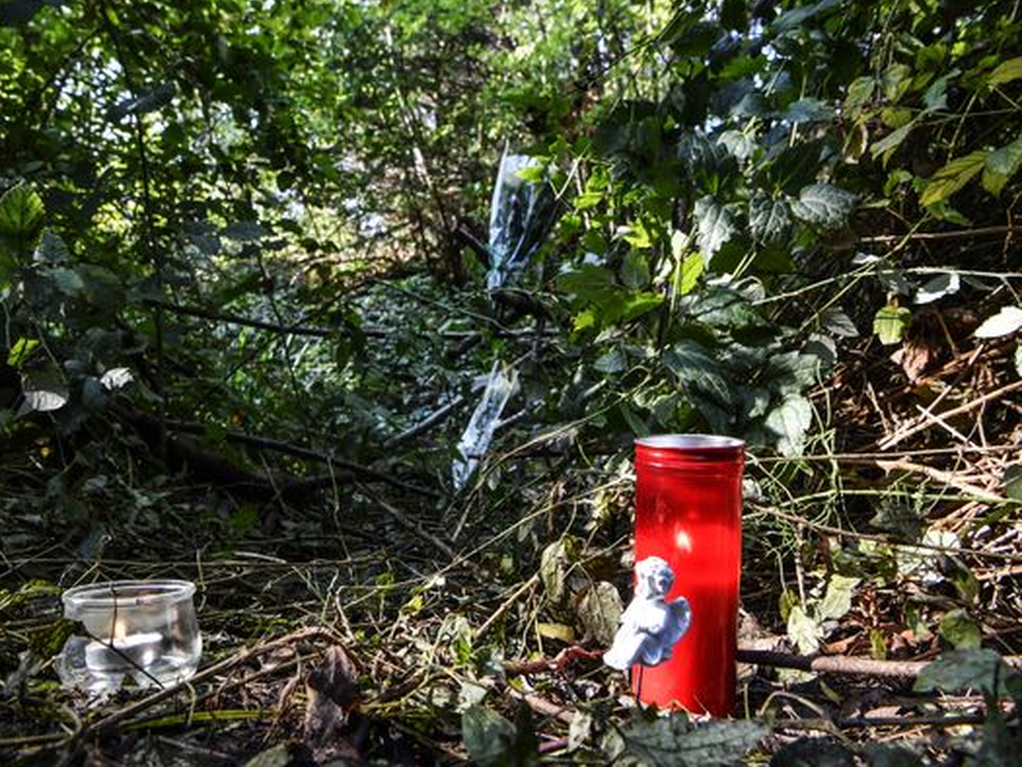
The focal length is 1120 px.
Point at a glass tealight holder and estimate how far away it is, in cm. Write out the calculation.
Position in the image: (131, 635)
Endpoints: (57, 657), (197, 621)
Size in the image = sqrt((197 - 57)^2 + (657 - 621)^2) = 145 px
Actual size ≈ 9.5 cm
Depth = focal length * actual size / size in the image = 1120 * 9.5 / 145 = 73.4 cm
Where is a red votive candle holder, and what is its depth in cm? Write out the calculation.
Position in the image: (695, 559)
Endpoints: (688, 435), (699, 711)
Size in the image = sqrt((699 - 688)^2 + (711 - 435)^2) = 276 px
Actual size ≈ 18.1 cm
Depth = focal length * actual size / size in the image = 1120 * 18.1 / 276 = 73.4 cm
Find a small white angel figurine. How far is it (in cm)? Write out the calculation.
Position in the image: (649, 620)
Endpoints: (625, 670), (666, 563)
Size in the image = sqrt((666 - 625)^2 + (670 - 563)^2) = 115 px
Actual size ≈ 6.8 cm
Depth = focal length * actual size / size in the image = 1120 * 6.8 / 115 = 66.2 cm
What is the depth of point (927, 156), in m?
0.964
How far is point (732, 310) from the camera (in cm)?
92.0
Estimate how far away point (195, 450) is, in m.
1.233
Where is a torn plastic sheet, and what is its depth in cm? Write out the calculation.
Position in the image: (516, 219)
Endpoints: (503, 285), (528, 156)
Size in the image = sqrt((528 - 503)^2 + (285 - 156)^2) = 131 px
Actual size ≈ 20.5 cm
Depth = focal length * actual size / size in the image = 1120 * 20.5 / 131 = 175.3 cm
